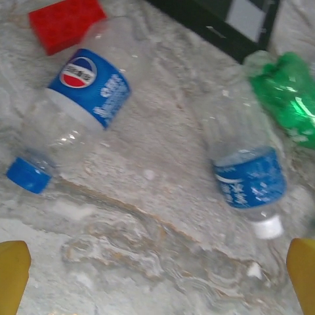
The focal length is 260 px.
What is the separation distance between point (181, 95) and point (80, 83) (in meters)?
0.13

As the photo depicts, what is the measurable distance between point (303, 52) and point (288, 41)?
3.0 cm

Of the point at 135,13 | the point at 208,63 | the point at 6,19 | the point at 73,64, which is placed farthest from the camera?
the point at 208,63

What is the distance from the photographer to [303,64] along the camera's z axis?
11.38 inches

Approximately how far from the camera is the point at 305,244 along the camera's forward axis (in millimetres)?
84

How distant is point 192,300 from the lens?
0.902 ft

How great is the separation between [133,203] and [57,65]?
0.15 meters

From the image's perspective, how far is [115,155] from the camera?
0.831 ft

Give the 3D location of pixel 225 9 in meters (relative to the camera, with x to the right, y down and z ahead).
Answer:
(0.072, -0.155, 0.269)

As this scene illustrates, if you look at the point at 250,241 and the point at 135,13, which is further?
the point at 250,241

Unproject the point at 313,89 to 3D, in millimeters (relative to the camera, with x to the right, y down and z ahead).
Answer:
(176, -76, 289)

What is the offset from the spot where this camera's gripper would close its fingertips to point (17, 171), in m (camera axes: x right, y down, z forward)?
(-0.103, -0.025, 0.093)

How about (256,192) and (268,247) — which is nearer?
(256,192)

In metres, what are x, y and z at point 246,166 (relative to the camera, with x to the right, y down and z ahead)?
(0.084, 0.009, 0.245)

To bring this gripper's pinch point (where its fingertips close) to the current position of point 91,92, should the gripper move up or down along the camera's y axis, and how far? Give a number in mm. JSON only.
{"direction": "up", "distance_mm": 83}

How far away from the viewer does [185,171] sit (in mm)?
283

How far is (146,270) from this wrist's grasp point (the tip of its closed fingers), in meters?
0.18

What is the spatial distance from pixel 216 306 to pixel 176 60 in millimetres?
278

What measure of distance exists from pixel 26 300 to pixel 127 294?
0.09 metres

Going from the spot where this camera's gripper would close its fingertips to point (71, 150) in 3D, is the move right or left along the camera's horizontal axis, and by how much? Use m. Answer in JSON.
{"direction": "left", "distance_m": 0.067}

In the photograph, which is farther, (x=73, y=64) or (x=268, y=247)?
(x=268, y=247)

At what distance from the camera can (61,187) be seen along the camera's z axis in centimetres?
23.1

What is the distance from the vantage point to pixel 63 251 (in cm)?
22.8

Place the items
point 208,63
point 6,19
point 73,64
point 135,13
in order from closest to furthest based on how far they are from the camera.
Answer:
point 73,64 → point 6,19 → point 135,13 → point 208,63

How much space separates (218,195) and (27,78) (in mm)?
229

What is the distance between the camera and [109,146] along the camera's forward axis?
0.25 meters

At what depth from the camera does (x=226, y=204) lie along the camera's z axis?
0.30 metres
